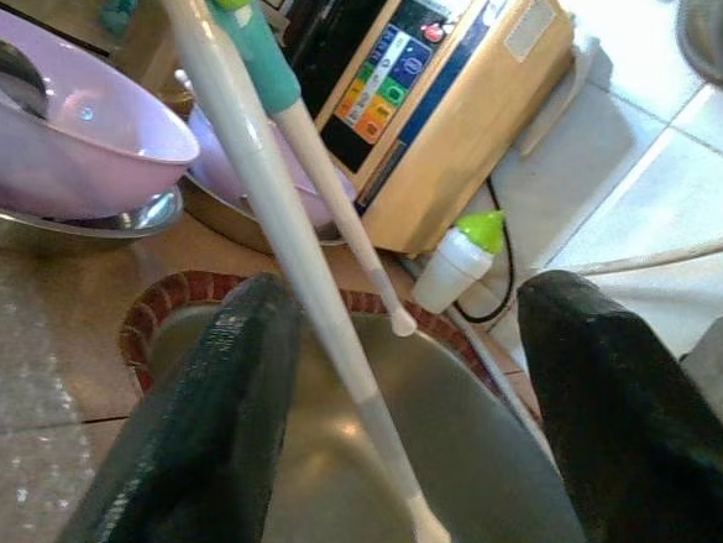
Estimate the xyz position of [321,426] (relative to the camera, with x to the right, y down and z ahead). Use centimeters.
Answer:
(-3.7, 14.5, 47.1)

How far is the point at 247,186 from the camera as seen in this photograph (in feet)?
0.341

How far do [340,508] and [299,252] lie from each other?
1.257ft

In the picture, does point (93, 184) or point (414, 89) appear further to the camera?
point (414, 89)

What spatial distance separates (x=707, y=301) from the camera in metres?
0.429

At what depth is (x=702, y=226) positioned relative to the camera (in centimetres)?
44.0

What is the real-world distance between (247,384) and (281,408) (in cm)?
1.9

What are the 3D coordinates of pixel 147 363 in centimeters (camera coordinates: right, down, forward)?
(-9.7, 4.1, 22.7)

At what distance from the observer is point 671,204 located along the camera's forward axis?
45.6 centimetres

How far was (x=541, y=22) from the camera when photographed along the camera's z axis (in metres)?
0.409

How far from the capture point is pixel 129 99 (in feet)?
1.002

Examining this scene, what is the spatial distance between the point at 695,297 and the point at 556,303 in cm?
44.2

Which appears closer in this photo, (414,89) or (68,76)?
(68,76)

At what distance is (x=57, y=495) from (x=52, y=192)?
12.0cm

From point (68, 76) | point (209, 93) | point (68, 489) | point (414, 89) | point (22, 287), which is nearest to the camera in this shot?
point (209, 93)

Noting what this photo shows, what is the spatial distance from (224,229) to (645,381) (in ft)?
1.045

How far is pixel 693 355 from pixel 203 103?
0.413 m

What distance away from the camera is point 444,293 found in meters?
0.475

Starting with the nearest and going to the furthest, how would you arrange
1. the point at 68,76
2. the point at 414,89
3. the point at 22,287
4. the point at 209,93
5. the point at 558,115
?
1. the point at 209,93
2. the point at 22,287
3. the point at 68,76
4. the point at 414,89
5. the point at 558,115

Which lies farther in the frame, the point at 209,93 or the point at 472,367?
the point at 472,367

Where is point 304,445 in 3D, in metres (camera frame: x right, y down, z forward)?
(-0.052, 0.158, 0.455)

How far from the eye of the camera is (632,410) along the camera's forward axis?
0.063 metres

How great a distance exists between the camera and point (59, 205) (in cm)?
21.5
